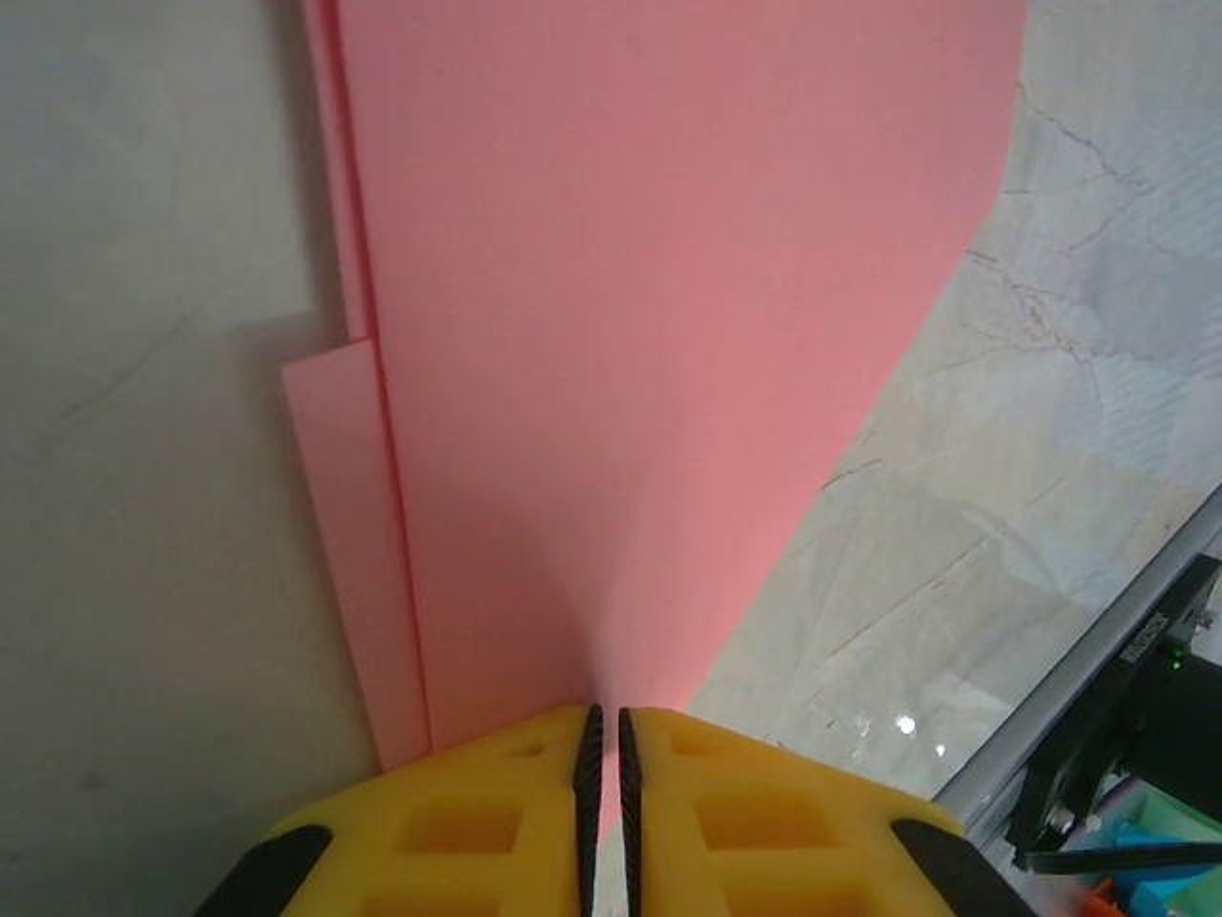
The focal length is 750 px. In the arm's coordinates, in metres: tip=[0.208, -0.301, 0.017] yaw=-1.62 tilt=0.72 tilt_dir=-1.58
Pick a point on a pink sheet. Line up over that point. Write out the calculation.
Pink sheet: pixel (650, 344)
Spot straight below the gripper: (589, 730)
Error right in the image: about 0.009 m
Error up in the image: about 0.048 m
Image right, in the arm's axes = (cos(yaw), sin(yaw)) = (cos(-1.62), sin(-1.62)) = (-0.049, -0.999)
Image up, in the arm's axes = (-sin(yaw), cos(yaw)) = (0.999, -0.049)
Move = error right * image right + error up * image up = 0.009 * (-0.049, -0.999) + 0.048 * (0.999, -0.049) = (0.048, -0.011) m
Goal = tip + move = (0.208, -0.301) + (0.048, -0.011) = (0.256, -0.312) m
Distance to move = sqrt(0.048^2 + (-0.011)^2) = 0.049 m
Lined up already (within 0.02 m)? 0.049 >= 0.02, so no
